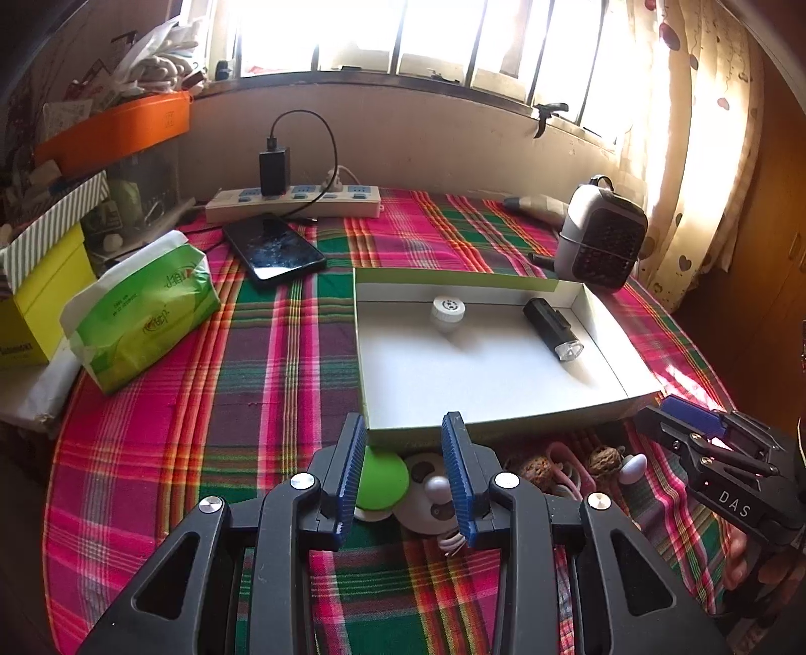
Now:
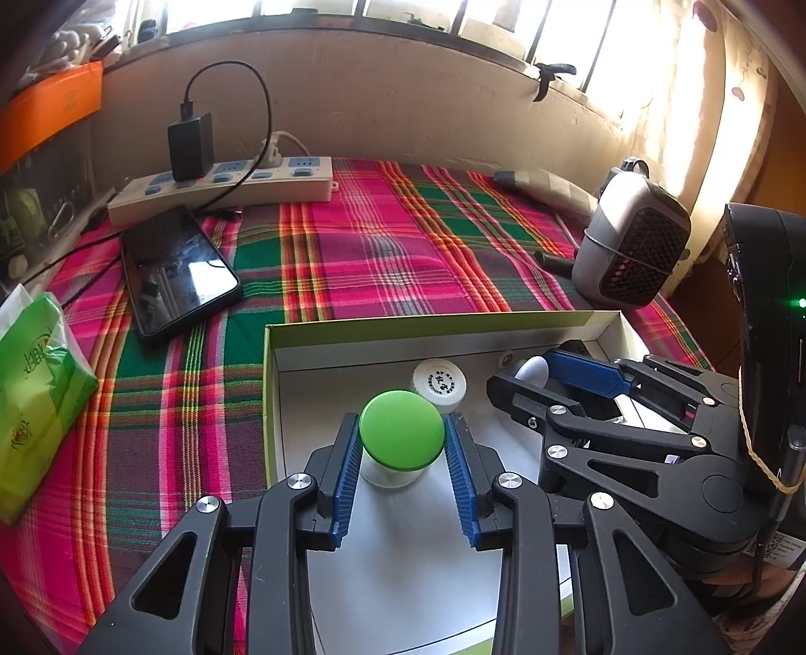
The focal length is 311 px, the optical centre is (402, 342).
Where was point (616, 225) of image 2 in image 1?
[578, 224]
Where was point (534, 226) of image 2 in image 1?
[531, 238]
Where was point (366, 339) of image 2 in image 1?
[406, 282]
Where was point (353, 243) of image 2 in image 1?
[397, 242]
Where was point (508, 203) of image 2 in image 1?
[512, 222]
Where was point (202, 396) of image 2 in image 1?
[302, 312]
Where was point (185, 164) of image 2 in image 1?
[271, 183]
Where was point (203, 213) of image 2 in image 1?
[287, 219]
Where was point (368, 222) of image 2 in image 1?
[406, 231]
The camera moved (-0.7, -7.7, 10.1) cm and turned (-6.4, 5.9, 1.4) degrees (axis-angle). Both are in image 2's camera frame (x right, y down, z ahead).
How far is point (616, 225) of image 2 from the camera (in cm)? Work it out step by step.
Match in image 1: (578, 224)
Lens distortion: too large to triangulate
Depth by eye ≈ 19.8 cm
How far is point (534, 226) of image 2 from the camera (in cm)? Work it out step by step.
Match in image 1: (531, 238)
Lens distortion: too large to triangulate
Depth by eye ≈ 34.6 cm
